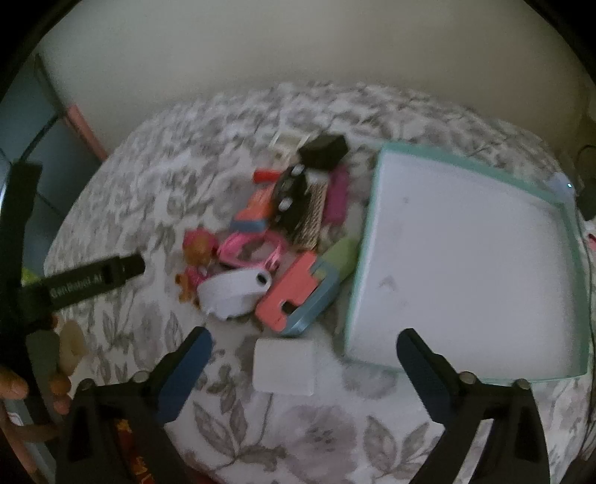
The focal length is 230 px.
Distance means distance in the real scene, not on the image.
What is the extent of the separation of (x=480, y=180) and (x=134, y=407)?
0.35 meters

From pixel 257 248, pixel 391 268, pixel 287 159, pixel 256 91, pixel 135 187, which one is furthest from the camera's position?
pixel 256 91

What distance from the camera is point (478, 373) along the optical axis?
133 millimetres

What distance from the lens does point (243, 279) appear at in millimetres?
166

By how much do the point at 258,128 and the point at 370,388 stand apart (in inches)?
15.58

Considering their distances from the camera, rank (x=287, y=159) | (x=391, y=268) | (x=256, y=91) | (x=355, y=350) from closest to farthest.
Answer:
(x=355, y=350)
(x=391, y=268)
(x=287, y=159)
(x=256, y=91)

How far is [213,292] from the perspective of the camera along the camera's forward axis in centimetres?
16.3

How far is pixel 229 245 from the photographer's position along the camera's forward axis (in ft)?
0.72

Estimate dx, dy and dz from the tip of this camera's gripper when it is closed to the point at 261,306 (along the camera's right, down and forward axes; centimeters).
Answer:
(-3.3, -0.1, 4.9)

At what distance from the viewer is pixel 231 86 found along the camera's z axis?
49.9cm

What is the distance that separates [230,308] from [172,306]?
0.08m

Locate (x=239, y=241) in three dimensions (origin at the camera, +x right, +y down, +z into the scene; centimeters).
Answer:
(-6.4, -2.2, 22.8)

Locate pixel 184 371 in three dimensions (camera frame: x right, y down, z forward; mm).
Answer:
(-47, 43, 75)

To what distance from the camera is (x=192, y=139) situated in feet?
1.25

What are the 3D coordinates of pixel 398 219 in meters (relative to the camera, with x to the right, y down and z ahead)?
(0.095, -0.042, 0.211)

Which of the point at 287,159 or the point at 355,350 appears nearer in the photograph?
the point at 355,350

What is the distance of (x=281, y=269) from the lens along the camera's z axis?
0.700 ft

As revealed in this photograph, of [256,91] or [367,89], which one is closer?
[367,89]

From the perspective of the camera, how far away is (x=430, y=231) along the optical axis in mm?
198

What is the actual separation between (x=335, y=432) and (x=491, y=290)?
0.18m

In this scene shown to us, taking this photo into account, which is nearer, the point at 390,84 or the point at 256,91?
the point at 390,84

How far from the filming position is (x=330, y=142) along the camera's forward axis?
23.6cm

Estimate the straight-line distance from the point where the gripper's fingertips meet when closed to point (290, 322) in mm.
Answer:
42

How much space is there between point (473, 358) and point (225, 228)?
0.28 m

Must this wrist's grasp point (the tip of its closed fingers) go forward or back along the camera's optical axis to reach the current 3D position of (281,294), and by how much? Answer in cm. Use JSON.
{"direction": "forward", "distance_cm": 5.1}

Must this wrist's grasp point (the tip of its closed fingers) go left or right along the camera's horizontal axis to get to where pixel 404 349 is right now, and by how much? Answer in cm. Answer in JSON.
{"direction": "right", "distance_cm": 4.6}

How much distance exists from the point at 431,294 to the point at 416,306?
0.062ft
